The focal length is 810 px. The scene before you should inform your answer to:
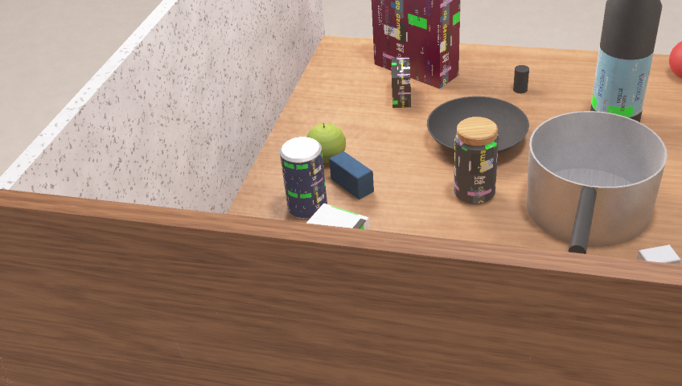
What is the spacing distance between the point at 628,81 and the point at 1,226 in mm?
1059

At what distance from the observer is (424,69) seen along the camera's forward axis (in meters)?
1.60

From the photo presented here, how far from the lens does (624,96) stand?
1386mm

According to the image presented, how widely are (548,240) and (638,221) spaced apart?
0.13 metres

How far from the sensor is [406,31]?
1.58 metres

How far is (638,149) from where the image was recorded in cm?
128.8

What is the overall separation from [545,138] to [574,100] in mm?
270

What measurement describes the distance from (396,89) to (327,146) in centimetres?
22.4

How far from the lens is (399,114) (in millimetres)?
1543

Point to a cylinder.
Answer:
(521, 79)

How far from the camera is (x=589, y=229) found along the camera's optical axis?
1062 millimetres

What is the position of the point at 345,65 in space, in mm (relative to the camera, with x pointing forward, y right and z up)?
(1703, 9, 268)

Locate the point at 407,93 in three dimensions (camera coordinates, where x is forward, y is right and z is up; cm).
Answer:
(154.0, 12.6, 18.9)

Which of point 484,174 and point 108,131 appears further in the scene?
point 484,174

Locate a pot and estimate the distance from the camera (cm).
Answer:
(598, 163), 135.4 cm

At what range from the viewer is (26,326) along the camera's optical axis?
2.463 feet

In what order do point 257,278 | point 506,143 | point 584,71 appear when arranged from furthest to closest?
point 584,71 > point 506,143 > point 257,278

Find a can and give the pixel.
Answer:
(303, 176)

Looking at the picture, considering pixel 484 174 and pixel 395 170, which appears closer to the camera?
pixel 484 174

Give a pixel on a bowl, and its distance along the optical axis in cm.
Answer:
(482, 107), 150.2 cm

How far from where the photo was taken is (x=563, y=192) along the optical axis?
1.19 meters
